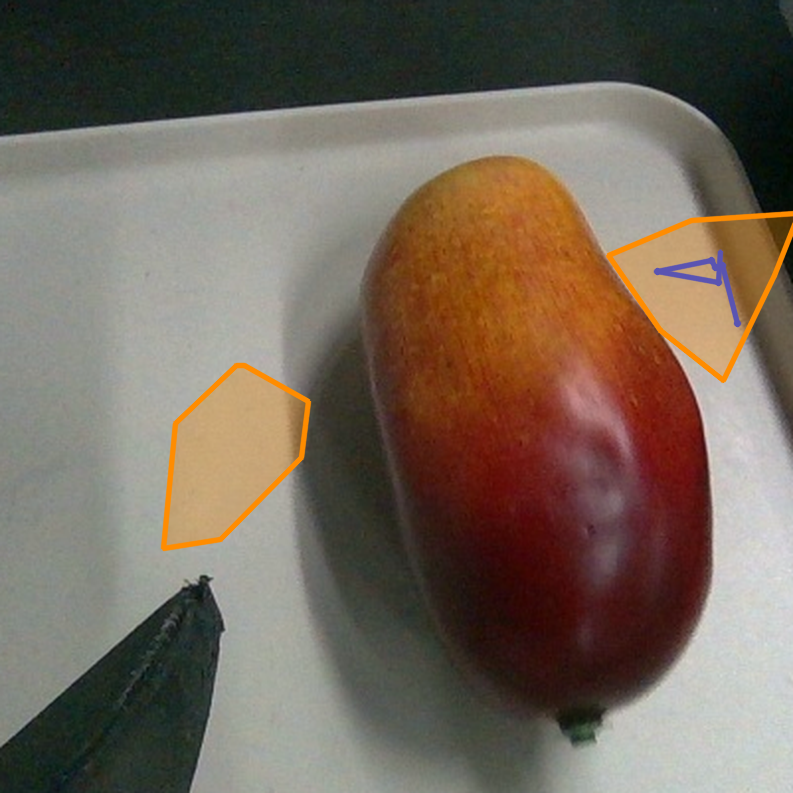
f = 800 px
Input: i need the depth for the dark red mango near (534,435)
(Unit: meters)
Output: 0.125
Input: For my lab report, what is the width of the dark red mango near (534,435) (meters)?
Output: 0.054
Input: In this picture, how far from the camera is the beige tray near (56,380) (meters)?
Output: 0.187
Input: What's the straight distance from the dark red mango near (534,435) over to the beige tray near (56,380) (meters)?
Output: 0.125
